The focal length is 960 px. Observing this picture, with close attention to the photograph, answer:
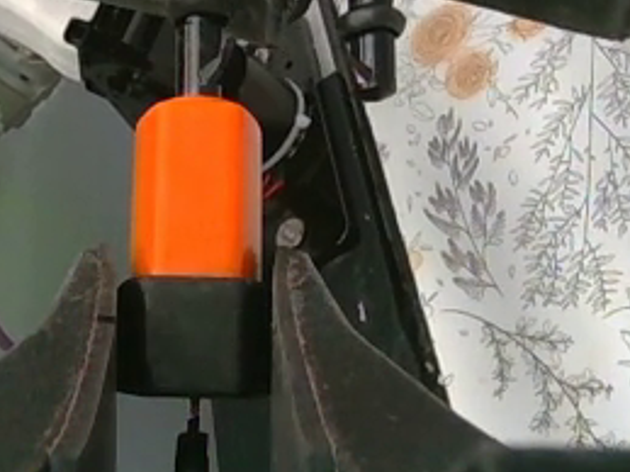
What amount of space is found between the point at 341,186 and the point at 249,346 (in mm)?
416

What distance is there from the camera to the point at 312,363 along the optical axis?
9.9cm

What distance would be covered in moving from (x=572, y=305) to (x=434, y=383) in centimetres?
6.8

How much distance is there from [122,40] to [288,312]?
1.222 feet

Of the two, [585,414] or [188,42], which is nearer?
[188,42]

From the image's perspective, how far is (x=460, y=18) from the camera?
516 mm

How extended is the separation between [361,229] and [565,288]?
126 mm

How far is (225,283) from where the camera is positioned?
0.13 m

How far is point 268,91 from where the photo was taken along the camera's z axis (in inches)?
20.68

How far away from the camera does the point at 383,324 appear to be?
1.519 feet

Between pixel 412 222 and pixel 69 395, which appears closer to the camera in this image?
pixel 69 395

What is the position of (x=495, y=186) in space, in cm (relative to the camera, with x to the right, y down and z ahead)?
(8.2, -2.4, 45.2)

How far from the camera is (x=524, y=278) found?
1.376 ft

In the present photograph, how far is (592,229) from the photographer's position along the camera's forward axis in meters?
0.41

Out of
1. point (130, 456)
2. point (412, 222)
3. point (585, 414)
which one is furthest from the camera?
point (412, 222)

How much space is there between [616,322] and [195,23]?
0.28 metres

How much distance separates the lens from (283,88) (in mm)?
538

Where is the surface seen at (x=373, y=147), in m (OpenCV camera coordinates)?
(0.032, -0.050, 0.532)

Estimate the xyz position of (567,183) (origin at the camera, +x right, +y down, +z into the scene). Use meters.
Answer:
(0.109, -0.023, 0.426)

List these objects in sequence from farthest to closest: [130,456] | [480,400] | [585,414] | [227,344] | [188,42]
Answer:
[480,400] > [585,414] > [188,42] > [227,344] > [130,456]

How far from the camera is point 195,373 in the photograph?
0.11 meters

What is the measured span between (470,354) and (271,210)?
162 millimetres

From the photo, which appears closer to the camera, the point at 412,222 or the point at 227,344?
the point at 227,344
